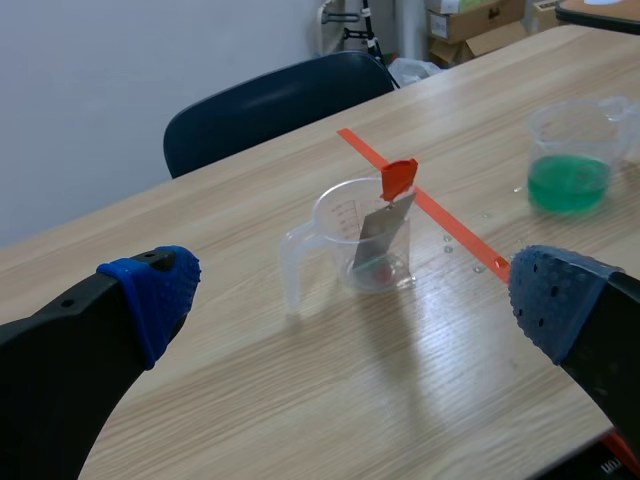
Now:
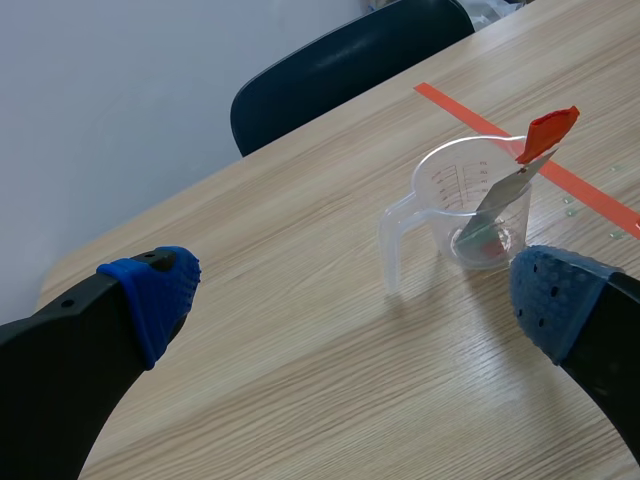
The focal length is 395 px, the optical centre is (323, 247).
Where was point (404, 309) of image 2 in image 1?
[301, 326]
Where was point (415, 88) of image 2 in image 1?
[338, 132]
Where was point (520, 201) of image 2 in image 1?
[400, 235]
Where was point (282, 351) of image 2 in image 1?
[185, 362]
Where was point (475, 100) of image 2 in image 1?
[386, 147]
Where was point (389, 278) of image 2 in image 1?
[289, 297]
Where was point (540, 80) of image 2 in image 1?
[440, 137]
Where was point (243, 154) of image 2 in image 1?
[173, 176]
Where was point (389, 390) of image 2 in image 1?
[278, 398]
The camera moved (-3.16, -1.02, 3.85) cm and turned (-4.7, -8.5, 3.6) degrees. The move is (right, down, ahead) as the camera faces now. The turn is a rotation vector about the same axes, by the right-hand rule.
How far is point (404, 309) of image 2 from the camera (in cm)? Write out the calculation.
In image 1: (301, 326)
Lens distortion: small
With the camera's turn undone = (301, 326) rotated by (4.7, 8.5, -3.6) degrees = (364, 292)
Parallax in x = 364 - 404 = -40 px
Pixels from centre = 364 - 323 = 41 px
Depth = (focal length * move right - pixels from centre * move ahead) / parallax = (395 * (-3.16) - 41 * 3.85) / (-40) = (-1248.2 - 157.85) / (-40) = -1406.05 / (-40) = 35.2 cm
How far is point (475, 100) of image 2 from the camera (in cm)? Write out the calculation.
In image 1: (386, 147)
Lens distortion: small
With the camera's turn undone = (386, 147) rotated by (4.7, 8.5, -3.6) degrees = (442, 102)
Parallax in x = 442 - 475 = -33 px
Pixels from centre = 442 - 323 = 119 px
Depth = (focal length * move right - pixels from centre * move ahead) / parallax = (395 * (-3.16) - 119 * 3.85) / (-33) = (-1248.2 - 458.15) / (-33) = -1706.35 / (-33) = 51.7 cm
